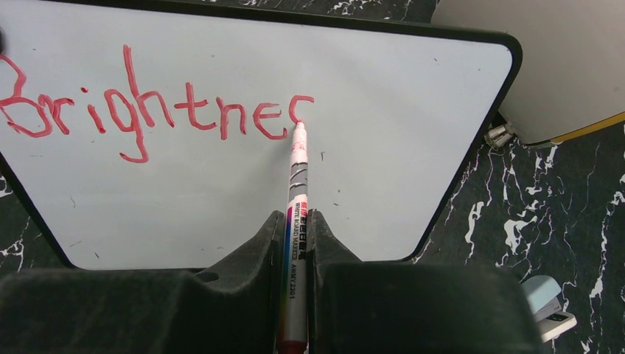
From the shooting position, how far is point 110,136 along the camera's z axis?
0.181 meters

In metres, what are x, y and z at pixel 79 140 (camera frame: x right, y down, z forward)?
(-0.133, -0.023, 0.180)

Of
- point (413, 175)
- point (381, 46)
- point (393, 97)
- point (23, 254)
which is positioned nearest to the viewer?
point (381, 46)

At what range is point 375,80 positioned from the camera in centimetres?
17.9

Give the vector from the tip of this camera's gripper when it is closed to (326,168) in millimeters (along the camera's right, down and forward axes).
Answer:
(17, -26, 67)

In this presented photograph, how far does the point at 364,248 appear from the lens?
0.922 feet

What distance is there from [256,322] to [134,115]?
6.09 inches

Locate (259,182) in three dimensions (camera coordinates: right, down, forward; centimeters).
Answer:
(-3.7, 0.1, 21.7)

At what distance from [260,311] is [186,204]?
171 mm

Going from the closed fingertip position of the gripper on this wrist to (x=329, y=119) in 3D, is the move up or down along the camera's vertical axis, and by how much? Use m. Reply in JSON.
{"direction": "up", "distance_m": 0.054}

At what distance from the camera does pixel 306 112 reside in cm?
18.6

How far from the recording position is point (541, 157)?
1.312 feet

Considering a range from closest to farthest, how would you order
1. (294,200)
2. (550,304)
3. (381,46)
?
(294,200)
(381,46)
(550,304)

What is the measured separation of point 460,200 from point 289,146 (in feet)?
0.821

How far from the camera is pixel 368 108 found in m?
0.189

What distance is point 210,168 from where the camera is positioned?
0.205 meters

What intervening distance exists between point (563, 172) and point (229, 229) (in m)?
0.416

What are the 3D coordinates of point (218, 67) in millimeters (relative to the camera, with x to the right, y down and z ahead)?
(-49, -58, 163)

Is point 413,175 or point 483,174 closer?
point 413,175

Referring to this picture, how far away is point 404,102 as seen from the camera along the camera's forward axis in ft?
0.623

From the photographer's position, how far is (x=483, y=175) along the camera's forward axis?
378 millimetres

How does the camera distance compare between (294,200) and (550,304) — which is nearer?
(294,200)

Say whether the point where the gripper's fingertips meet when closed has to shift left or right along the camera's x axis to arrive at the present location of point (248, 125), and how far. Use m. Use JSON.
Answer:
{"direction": "left", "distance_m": 0.030}

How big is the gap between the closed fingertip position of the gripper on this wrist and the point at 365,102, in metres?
0.083

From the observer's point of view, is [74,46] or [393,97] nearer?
[74,46]

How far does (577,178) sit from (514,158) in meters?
0.095

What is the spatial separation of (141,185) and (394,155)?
0.169m
